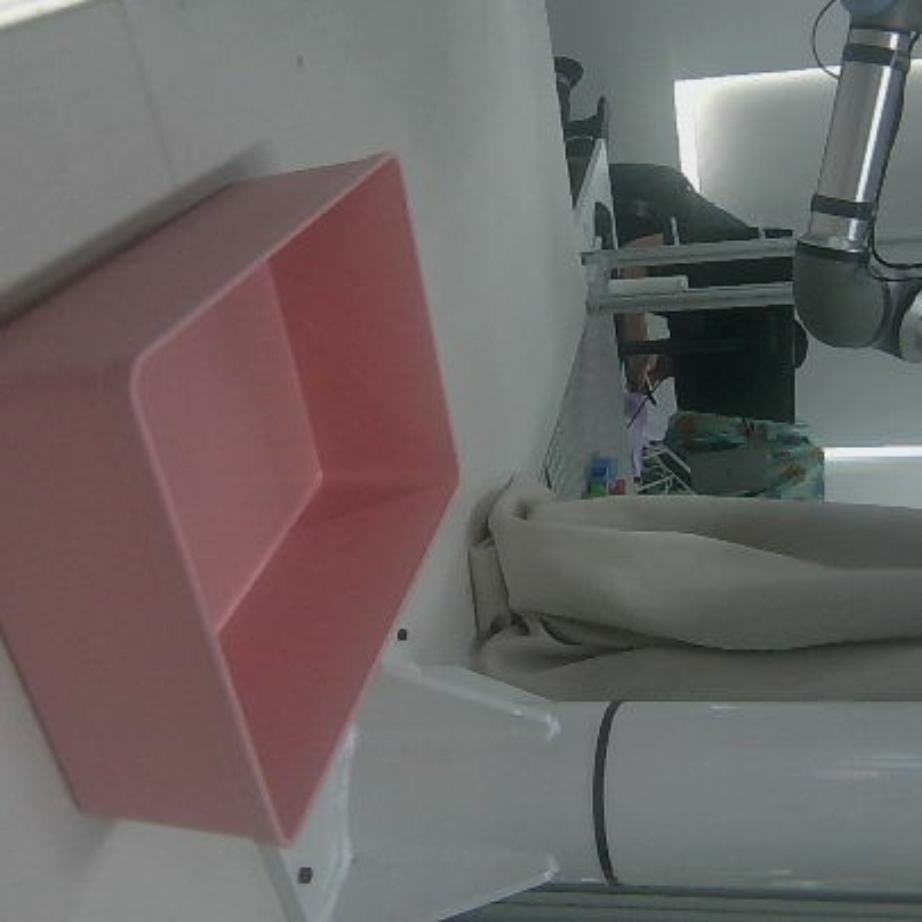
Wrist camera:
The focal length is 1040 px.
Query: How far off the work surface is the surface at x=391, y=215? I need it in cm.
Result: 9.0
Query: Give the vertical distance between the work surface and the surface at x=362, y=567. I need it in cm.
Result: 6.6
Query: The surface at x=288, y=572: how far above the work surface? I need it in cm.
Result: 1.9
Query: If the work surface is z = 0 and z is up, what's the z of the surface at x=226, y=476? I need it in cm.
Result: 0.0
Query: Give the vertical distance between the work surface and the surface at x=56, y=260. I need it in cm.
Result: 0.0
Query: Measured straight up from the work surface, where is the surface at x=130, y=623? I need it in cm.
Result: 6.6
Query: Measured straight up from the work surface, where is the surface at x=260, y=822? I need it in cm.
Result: 9.4
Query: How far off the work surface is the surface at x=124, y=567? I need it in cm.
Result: 7.3
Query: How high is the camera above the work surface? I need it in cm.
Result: 31.6
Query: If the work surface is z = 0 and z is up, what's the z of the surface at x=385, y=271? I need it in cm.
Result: 7.9
